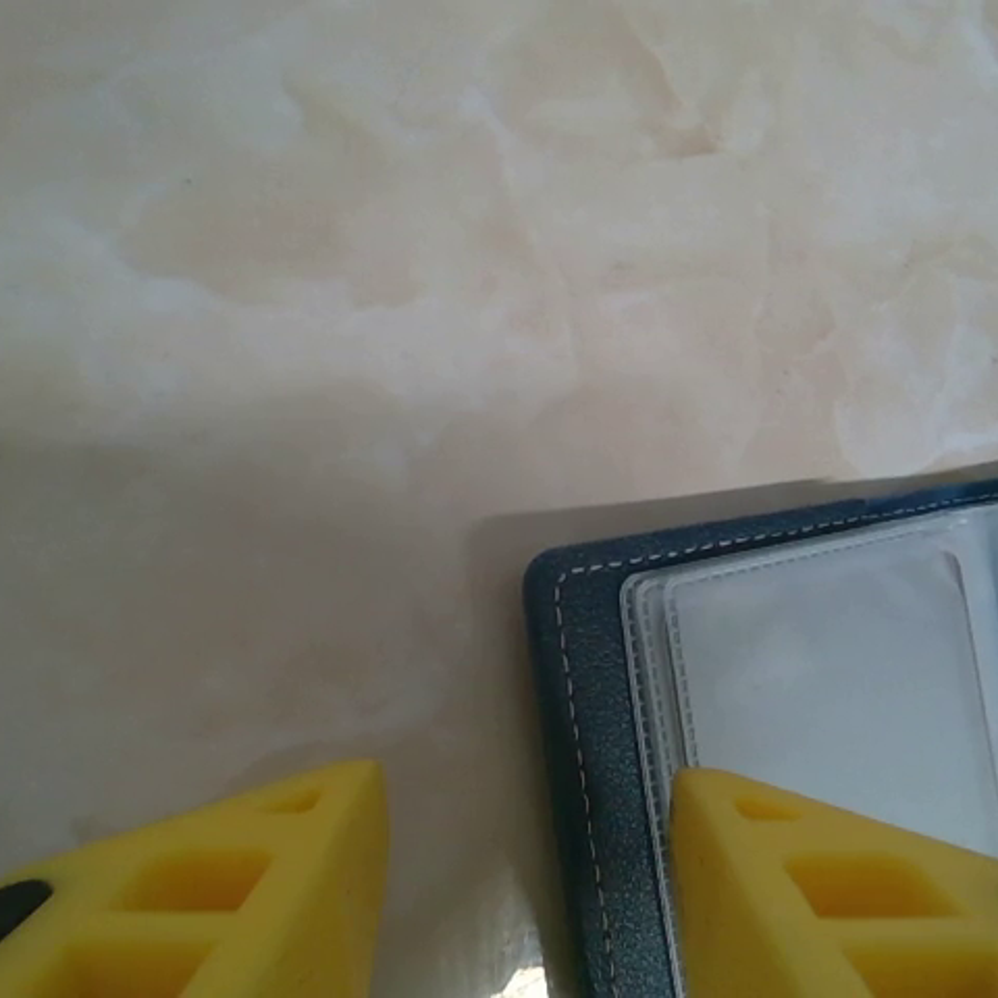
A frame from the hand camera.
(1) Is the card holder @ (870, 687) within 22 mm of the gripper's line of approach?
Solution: No
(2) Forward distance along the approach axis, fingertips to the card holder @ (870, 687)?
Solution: In the gripper's forward direction, the gap from the tips to the card holder @ (870, 687) measures 0.026 m.
